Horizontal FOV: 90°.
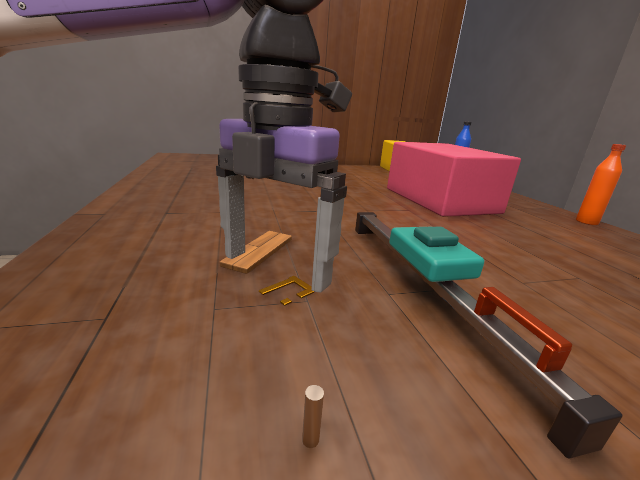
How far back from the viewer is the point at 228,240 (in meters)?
0.367

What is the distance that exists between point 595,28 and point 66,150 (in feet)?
10.052

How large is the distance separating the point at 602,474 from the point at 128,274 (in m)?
0.648

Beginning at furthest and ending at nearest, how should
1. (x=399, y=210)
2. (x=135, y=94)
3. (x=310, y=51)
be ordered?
(x=135, y=94)
(x=399, y=210)
(x=310, y=51)

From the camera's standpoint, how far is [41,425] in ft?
0.952

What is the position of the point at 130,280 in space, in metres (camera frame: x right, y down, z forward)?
(-0.311, 0.066, 0.522)

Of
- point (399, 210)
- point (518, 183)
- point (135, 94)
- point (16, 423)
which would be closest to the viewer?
point (16, 423)

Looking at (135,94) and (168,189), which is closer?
(168,189)

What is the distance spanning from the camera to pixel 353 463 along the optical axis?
0.278 m

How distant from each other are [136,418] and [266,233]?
1.492 ft

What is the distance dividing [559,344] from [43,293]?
667 mm

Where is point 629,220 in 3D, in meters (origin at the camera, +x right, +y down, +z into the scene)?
(1.392, -0.088, 1.429)

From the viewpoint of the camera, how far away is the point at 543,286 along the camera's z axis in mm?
601

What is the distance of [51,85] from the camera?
69.27 inches

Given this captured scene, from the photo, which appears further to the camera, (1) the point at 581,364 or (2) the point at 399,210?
(2) the point at 399,210

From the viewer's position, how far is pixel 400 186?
1152mm

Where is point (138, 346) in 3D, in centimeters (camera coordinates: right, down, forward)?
(-22.2, 13.0, 38.8)

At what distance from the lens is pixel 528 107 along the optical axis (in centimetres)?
211.9

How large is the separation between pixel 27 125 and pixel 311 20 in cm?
170.1

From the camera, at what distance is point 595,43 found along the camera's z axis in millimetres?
1717

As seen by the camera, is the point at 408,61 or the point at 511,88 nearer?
the point at 408,61

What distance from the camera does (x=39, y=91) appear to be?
5.765 feet

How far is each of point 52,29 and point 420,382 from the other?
1.465 ft
